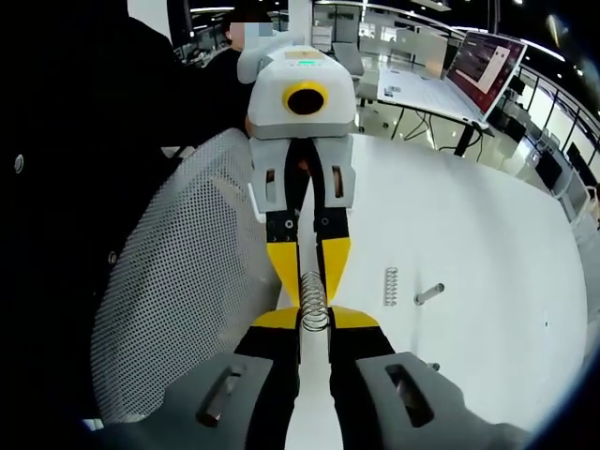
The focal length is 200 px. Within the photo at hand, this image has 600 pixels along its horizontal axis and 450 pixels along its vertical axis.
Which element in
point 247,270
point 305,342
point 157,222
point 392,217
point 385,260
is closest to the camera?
point 157,222

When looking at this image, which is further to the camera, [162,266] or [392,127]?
[392,127]

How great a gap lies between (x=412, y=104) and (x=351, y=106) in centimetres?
31.0

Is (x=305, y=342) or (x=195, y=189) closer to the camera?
(x=195, y=189)

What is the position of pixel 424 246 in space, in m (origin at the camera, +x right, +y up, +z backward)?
(0.187, -0.040, -0.279)

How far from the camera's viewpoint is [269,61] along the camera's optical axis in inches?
3.67

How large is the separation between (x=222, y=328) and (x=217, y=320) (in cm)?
1.3

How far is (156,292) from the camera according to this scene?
0.14 meters

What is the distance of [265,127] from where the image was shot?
0.12m

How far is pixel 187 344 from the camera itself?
155mm

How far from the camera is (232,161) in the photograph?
213mm

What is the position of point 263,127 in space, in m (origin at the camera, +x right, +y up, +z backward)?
(-0.031, 0.066, -0.125)

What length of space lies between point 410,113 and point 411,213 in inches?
105.25

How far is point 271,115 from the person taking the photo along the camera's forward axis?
116 mm

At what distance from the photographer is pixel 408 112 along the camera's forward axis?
219.7 centimetres

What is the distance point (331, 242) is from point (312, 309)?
4.8cm

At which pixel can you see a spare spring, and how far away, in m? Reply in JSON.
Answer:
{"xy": [391, 286], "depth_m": 0.246}

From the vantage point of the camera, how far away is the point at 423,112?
0.31 meters
